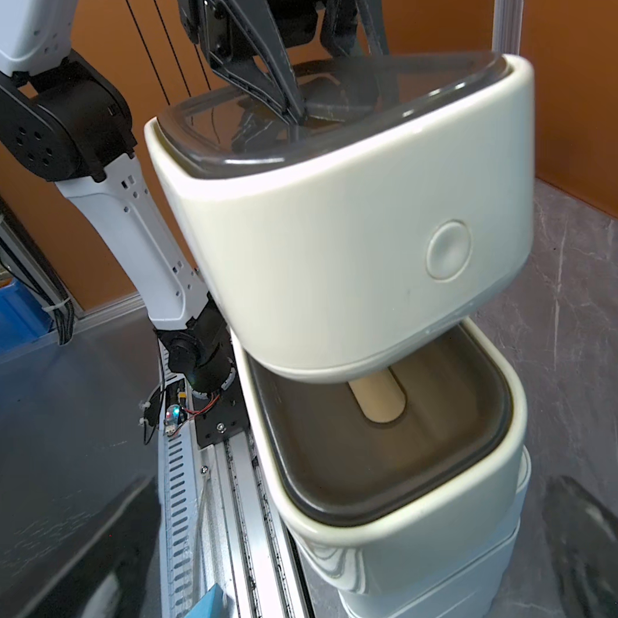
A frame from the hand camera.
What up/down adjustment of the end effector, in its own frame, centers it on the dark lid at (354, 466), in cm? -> down 4.8 centimetres
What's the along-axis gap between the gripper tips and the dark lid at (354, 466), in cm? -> 4.8 centimetres
